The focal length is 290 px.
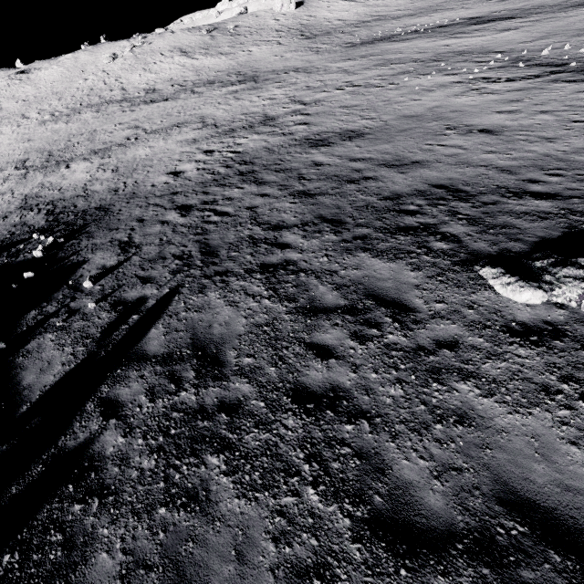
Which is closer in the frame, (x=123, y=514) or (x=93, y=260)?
(x=123, y=514)

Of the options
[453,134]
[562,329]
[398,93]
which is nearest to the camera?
[562,329]

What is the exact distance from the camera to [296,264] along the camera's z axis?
8055mm

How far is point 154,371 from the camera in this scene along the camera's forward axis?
5.96 m

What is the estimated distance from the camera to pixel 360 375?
17.2 feet

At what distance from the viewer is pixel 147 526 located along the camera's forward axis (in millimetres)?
3936

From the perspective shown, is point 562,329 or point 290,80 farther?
point 290,80

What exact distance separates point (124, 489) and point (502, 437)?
5529 millimetres

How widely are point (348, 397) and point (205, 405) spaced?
2.52 meters

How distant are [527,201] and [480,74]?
16.1 meters

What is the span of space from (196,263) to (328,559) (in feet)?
24.7

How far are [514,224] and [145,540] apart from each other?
10.1m

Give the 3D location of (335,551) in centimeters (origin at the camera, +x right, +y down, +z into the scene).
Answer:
(51, 308, 347)

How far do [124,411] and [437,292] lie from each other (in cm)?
671

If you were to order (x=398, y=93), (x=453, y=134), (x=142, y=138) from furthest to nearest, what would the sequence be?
(x=142, y=138)
(x=398, y=93)
(x=453, y=134)

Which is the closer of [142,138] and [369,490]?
[369,490]

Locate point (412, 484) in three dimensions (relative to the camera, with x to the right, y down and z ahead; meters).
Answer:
(1.60, 2.56, 3.87)

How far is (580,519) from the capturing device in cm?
336

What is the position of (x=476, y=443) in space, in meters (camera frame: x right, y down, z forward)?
(2.61, 2.13, 4.12)

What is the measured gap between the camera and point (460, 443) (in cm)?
415

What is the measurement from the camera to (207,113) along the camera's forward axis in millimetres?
25234

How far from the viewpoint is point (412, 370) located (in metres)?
5.16

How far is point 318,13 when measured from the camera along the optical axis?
52812 mm
